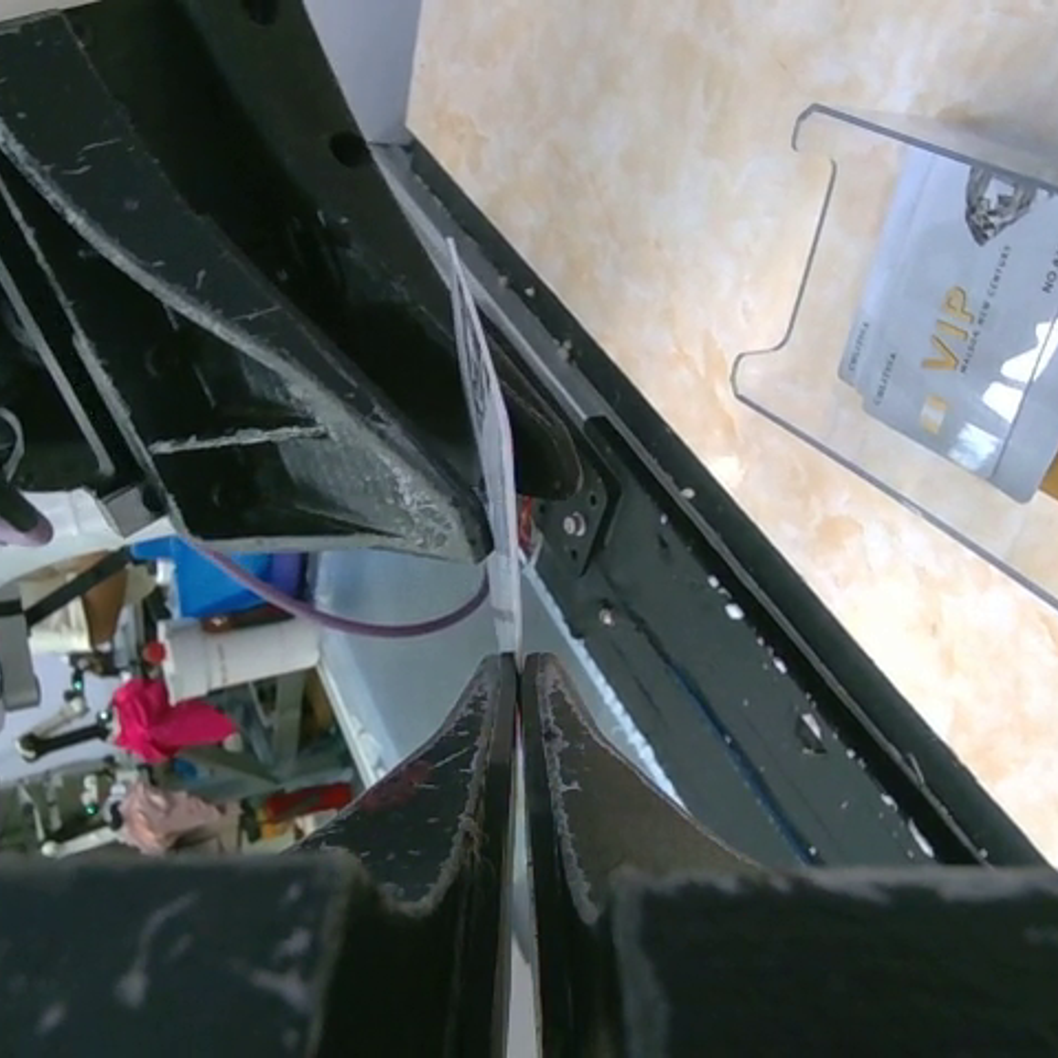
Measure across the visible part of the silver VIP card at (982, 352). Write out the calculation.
Real size ≈ 8.2 cm
Opposite edges: (946, 458), (1040, 187)
Size in pixels = √((1040 − 946)² + (458 − 187)²) = 287 px
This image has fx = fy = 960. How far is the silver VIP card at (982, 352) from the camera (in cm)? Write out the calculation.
Depth = focal length × real size / size in pixels = 960 × 8.2 / 287 = 27.4 cm
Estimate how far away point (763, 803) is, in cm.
43.8
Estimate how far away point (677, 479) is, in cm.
47.1
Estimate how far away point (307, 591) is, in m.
1.091
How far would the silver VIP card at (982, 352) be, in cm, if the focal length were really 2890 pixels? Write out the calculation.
Depth = focal length × real size / size in pixels = 2890 × 8.2 / 287 = 82.6 cm
